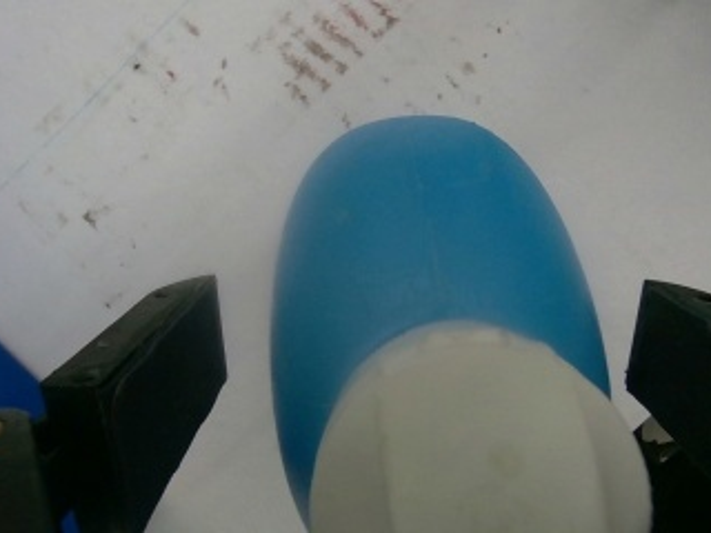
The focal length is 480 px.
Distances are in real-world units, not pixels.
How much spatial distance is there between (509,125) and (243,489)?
222mm

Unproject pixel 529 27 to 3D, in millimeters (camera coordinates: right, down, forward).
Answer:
(83, -114, 225)

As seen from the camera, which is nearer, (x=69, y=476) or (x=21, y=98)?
(x=69, y=476)

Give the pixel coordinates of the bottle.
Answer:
(427, 223)

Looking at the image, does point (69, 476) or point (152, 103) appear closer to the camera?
point (69, 476)

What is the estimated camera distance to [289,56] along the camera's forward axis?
230 millimetres

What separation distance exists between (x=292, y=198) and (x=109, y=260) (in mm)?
94

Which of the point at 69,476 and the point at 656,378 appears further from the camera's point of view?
the point at 656,378

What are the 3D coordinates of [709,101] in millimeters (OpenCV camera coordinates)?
(170, -80, 222)

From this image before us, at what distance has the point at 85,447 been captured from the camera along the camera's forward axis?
0.216 feet

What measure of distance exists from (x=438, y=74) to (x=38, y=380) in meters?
0.245

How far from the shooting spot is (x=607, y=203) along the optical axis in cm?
22.8

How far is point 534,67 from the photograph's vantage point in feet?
0.740

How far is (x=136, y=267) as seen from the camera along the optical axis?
239 millimetres

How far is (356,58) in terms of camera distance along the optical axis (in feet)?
0.752

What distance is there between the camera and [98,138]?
236 mm

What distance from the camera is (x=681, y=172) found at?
0.738 feet

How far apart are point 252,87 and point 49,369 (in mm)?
170
